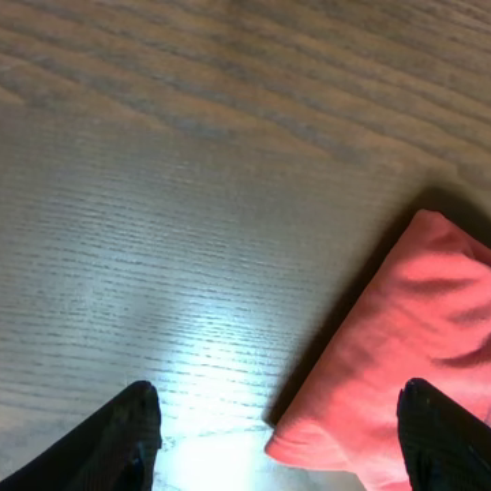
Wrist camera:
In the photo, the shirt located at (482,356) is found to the right of the gripper.
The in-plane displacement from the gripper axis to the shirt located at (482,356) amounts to 11 centimetres right and 9 centimetres down.
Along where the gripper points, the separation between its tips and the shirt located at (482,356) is 12 centimetres.
